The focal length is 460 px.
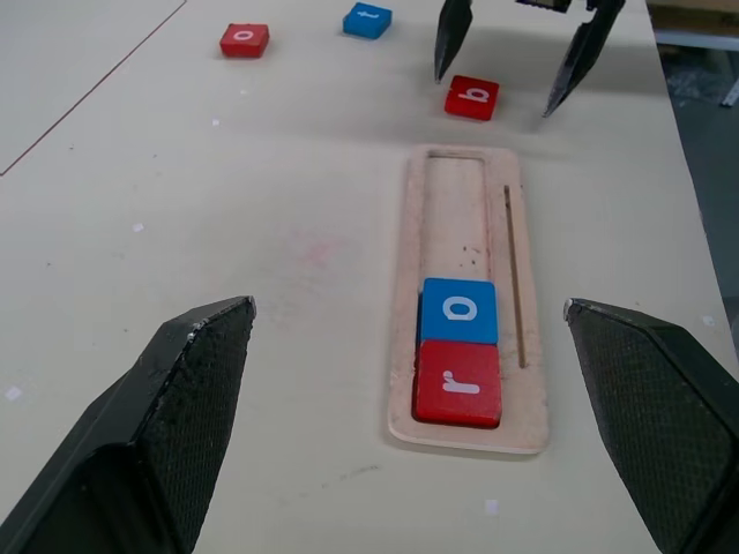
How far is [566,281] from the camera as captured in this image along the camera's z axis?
0.205 metres

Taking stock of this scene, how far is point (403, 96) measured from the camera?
0.974 ft

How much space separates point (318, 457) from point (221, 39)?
297 mm

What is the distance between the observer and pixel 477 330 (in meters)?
0.180

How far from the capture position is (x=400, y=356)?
0.590ft

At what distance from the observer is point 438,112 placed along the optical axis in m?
0.286

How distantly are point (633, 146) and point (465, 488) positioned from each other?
225 millimetres

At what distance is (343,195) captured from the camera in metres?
0.241

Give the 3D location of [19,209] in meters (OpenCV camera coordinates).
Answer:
(-0.178, -0.036, 0.231)

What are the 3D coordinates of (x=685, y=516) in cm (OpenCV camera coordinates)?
(4.6, 3.5, 6.5)

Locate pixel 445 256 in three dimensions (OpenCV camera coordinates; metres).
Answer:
(0.036, -0.010, 0.212)

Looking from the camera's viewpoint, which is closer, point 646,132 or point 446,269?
point 446,269

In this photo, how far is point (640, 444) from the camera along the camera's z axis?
76mm

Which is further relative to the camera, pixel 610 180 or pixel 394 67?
pixel 394 67

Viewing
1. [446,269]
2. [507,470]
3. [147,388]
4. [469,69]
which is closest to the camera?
[147,388]

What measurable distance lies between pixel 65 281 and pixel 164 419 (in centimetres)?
18.3

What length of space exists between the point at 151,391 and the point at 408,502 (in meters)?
0.116

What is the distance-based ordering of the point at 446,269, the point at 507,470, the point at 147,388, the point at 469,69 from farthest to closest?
the point at 469,69, the point at 446,269, the point at 507,470, the point at 147,388

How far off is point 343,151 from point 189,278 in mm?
113

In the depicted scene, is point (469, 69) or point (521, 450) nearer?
point (521, 450)

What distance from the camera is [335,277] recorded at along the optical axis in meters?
0.210

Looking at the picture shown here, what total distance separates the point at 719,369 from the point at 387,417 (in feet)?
0.377

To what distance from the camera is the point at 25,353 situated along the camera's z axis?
184 millimetres
